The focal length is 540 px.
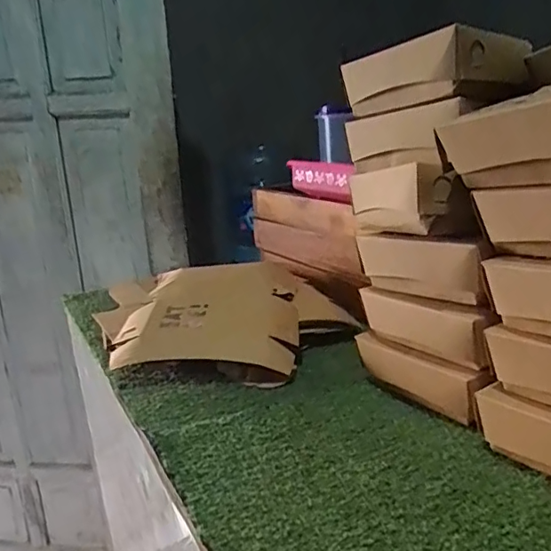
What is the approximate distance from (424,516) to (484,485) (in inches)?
2.32

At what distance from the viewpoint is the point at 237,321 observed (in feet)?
1.988

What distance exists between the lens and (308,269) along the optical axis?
84.2cm

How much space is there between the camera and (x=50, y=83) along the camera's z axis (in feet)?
4.402

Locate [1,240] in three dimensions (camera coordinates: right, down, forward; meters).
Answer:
(-0.750, -0.096, 1.482)

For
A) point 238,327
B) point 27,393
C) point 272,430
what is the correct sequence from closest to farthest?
point 272,430 → point 238,327 → point 27,393

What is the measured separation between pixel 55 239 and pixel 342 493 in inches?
51.14

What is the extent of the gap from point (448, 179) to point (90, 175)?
1.168m

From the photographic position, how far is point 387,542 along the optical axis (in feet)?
1.098

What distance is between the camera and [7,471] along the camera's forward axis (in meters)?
1.649

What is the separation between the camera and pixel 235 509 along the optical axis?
0.370 metres

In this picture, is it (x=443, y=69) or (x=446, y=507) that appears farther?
(x=443, y=69)

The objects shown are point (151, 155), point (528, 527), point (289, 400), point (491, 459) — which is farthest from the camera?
point (151, 155)

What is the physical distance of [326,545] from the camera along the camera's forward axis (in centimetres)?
33.5

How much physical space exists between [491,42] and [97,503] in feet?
5.520

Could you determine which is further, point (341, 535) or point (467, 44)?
point (467, 44)

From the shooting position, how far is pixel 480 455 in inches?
16.59

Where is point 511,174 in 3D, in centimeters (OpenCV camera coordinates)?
(16.1, -6.9, 36.9)

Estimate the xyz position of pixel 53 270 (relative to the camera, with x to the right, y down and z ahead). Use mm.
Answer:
(-615, -14, 1501)

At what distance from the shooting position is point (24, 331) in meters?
1.546

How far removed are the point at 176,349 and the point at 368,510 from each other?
281 mm

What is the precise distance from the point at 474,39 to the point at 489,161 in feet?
0.394
